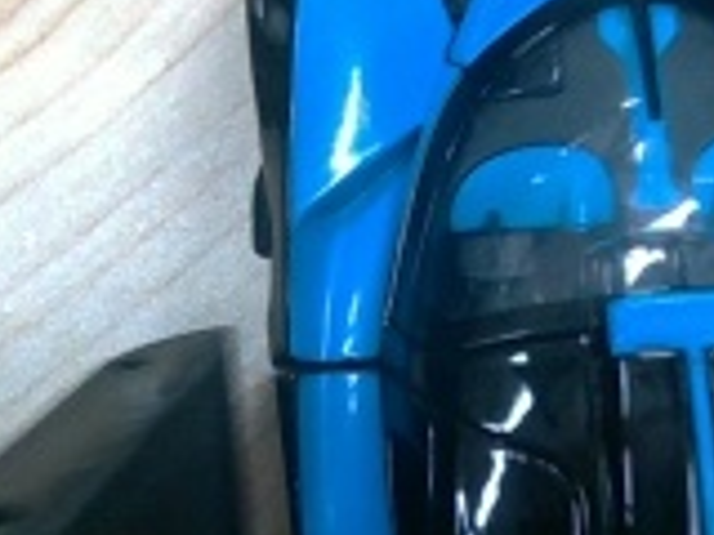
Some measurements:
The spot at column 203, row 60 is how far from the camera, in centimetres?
11.4 centimetres
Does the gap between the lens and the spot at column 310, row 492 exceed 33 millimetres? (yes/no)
yes
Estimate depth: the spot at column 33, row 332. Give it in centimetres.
11.2 centimetres
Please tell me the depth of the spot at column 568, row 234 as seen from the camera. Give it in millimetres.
73 millimetres
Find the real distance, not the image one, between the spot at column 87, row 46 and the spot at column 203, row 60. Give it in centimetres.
1.3 centimetres
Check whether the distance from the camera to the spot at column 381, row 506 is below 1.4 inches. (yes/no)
no
